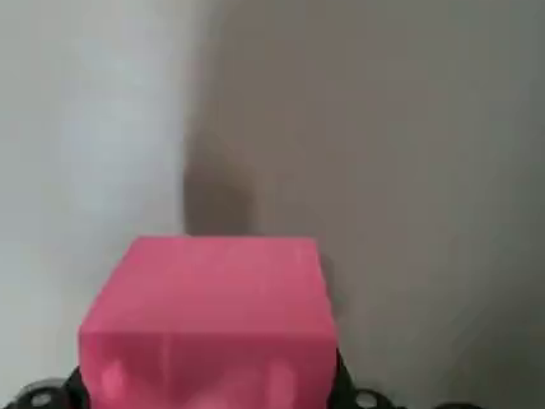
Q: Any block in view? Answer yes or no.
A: yes
